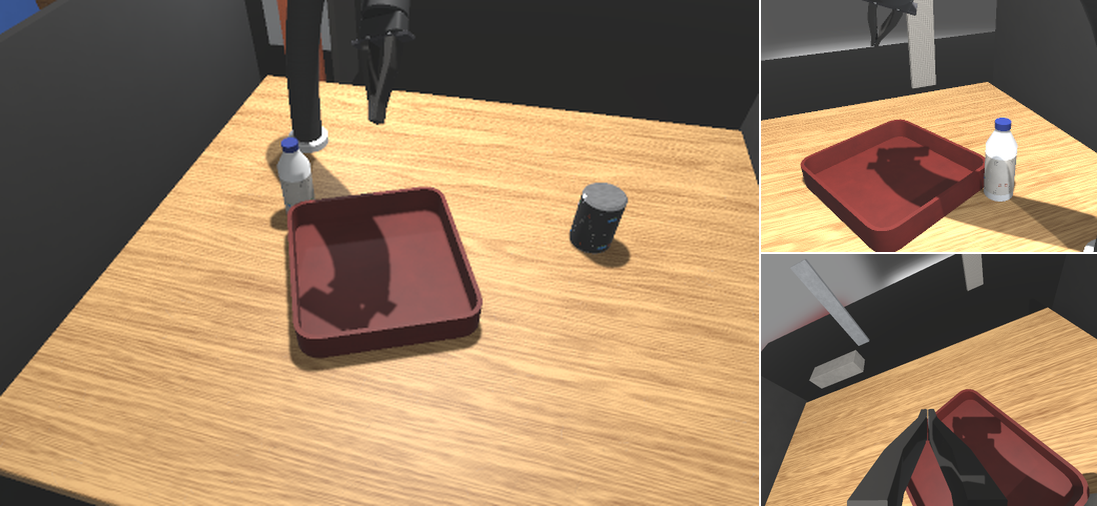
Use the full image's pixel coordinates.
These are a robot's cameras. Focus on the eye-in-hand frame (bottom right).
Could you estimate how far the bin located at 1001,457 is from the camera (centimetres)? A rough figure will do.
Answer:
38 centimetres
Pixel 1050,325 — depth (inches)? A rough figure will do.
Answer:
23 inches
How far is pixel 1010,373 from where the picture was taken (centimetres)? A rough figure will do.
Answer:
51 centimetres
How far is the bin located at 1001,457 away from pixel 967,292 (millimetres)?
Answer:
2690 millimetres
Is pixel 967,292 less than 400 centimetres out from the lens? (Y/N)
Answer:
Y
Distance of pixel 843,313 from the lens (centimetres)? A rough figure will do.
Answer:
223 centimetres
